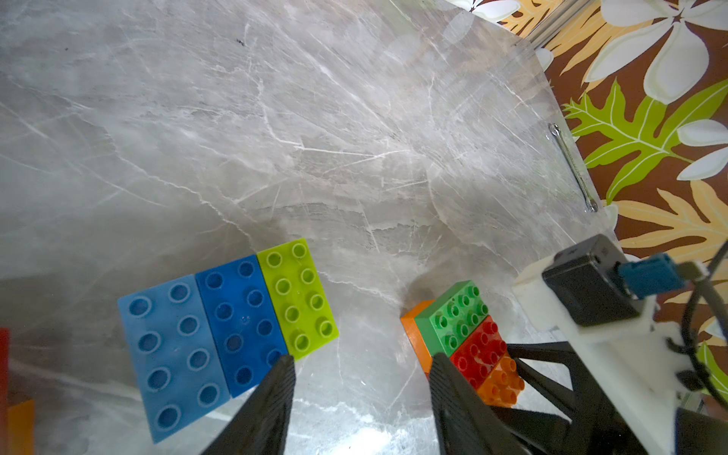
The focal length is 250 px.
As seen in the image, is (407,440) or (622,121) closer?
(407,440)

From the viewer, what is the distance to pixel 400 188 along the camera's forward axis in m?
0.275

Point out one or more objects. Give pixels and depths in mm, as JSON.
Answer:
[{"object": "lime brick", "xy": [299, 297], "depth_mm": 157}, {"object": "grey marble worktop", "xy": [275, 137], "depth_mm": 224}, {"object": "light blue brick", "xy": [173, 354], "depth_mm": 121}, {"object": "dark blue brick", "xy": [242, 322], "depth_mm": 137}, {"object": "spanner", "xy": [572, 167], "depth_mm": 500}]

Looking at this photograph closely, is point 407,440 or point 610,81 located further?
point 610,81

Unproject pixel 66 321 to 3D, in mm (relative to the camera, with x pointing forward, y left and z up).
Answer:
(136, 157, -49)

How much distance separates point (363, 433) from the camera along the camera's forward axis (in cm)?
18.7

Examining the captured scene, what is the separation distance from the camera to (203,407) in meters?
0.120

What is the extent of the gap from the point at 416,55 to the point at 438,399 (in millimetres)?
399

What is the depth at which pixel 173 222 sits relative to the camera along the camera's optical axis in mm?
171

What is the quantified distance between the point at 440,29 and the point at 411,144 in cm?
25.2

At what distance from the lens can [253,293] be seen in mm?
144

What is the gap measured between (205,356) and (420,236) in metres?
0.205

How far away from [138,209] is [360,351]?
0.181m

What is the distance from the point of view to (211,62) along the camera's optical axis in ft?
0.710

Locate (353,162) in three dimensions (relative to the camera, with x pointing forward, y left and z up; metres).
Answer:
(0.256, 0.009, 0.058)

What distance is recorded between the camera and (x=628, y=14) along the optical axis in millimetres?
511

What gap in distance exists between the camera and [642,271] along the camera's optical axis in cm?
11.3

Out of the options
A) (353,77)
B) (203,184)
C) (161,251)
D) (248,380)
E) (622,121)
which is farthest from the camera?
(622,121)
